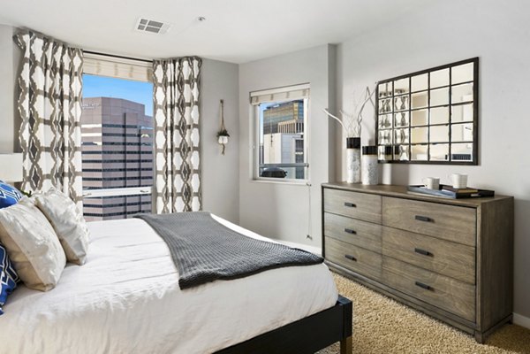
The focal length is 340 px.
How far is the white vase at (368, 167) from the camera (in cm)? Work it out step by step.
Opposite edges: (370, 145), (369, 185)
Actual size ≈ 38.2 cm
Apparent size = √((370 − 369)² + (185 − 145)²) = 40 px
Depth = focal length × actual size / apparent size = 340 × 38.2 / 40 = 324.7 cm
